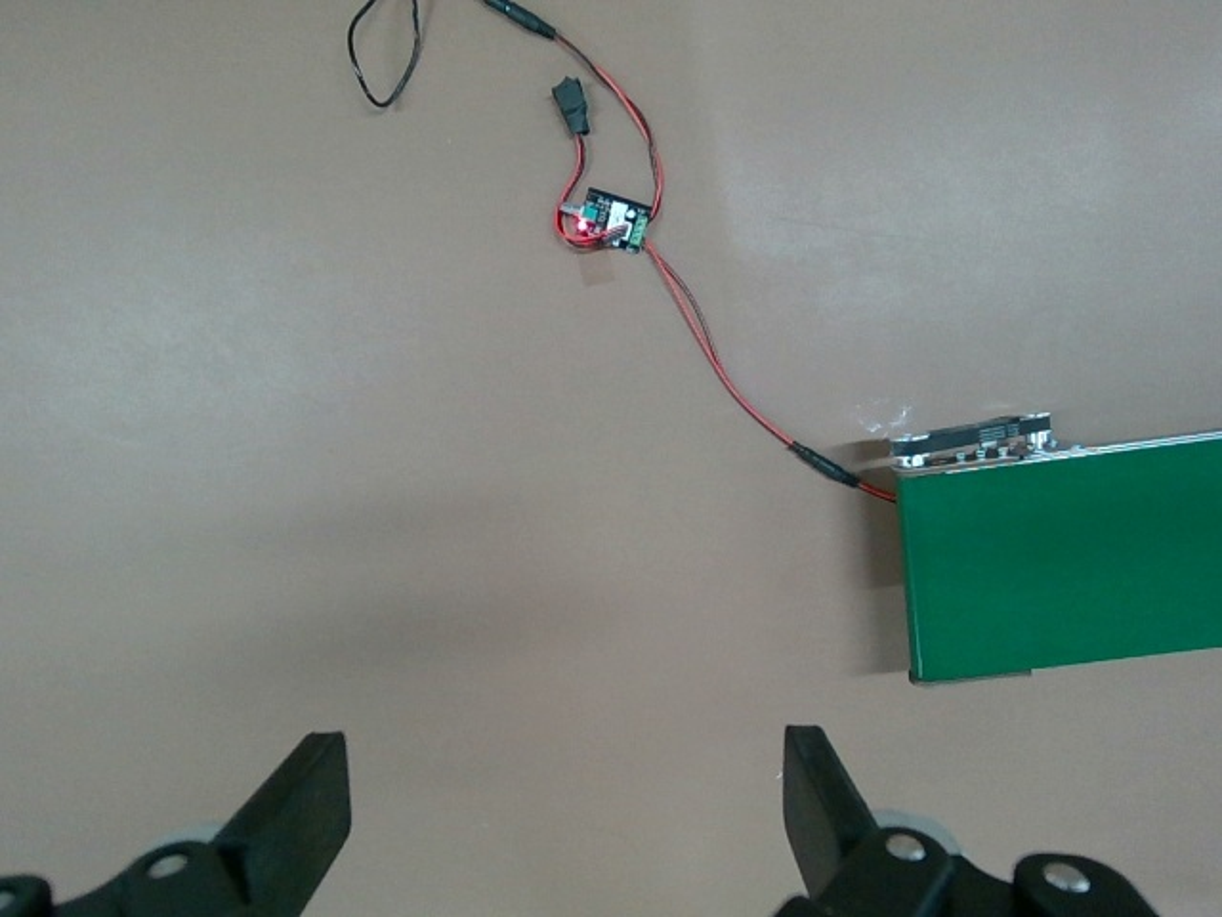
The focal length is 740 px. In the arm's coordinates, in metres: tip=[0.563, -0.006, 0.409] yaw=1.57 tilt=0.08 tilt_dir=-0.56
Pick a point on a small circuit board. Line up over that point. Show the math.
Small circuit board: at (604, 211)
Where the gripper would land: (626, 463)
Offset right in the image ≈ -0.013 m
Offset up in the image ≈ 0.187 m
Image right, in the arm's axes = (cos(yaw), sin(yaw)) = (cos(1.57), sin(1.57)) = (0.001, 1.000)
Image up, in the arm's axes = (-sin(yaw), cos(yaw)) = (-1.000, 0.001)
Move = offset right · image right + offset up · image up = -0.013 · (0.001, 1.000) + 0.187 · (-1.000, 0.001) = (-0.187, -0.013) m
Goal = tip + move = (0.563, -0.006) + (-0.187, -0.013) = (0.376, -0.019) m
Length of the move = √((-0.187)² + (-0.013)²) = 0.187 m
Already lined up (within 0.02 m)? 0.187 ≥ 0.02, so no
